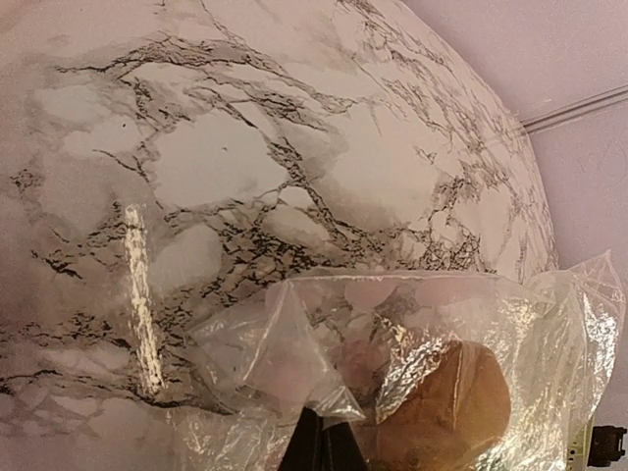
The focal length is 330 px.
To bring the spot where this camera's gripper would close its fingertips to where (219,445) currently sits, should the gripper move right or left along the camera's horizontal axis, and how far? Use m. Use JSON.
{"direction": "left", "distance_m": 0.036}

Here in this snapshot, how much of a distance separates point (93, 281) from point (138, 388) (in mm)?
35

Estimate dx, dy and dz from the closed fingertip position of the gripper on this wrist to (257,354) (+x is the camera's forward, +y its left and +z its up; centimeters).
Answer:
(1.3, 2.2, 1.5)

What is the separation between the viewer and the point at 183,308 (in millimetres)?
100

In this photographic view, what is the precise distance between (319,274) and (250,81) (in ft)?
0.30

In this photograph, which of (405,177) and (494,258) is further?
(494,258)

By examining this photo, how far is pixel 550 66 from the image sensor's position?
0.46 m

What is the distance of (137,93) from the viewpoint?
0.328 ft

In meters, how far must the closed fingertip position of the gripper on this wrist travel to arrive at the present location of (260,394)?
0.03

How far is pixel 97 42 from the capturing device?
90 mm

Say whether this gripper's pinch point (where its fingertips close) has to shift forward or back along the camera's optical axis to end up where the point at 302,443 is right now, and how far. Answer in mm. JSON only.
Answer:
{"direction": "back", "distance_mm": 24}

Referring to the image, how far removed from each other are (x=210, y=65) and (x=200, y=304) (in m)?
0.10

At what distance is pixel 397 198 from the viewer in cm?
19.6

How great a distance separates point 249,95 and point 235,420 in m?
0.13

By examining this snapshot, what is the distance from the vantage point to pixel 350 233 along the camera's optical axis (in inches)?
6.33

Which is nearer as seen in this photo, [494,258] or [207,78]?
[207,78]

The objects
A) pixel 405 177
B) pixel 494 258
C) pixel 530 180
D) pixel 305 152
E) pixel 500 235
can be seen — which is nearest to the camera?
pixel 305 152

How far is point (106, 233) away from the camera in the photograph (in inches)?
3.43

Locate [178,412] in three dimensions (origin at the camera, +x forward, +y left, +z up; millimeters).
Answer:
(90, 45, -54)

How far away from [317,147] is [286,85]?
3.6cm

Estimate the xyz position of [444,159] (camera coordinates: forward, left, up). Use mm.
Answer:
(261, -104, 70)

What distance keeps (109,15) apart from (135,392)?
14.1 centimetres

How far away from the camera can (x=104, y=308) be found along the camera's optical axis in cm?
8.2

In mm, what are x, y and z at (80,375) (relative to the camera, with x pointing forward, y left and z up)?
(73, 69, -38)

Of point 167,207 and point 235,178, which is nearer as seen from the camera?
point 167,207

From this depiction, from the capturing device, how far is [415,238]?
201mm

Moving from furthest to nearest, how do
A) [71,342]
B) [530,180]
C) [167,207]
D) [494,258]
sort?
[530,180]
[494,258]
[167,207]
[71,342]
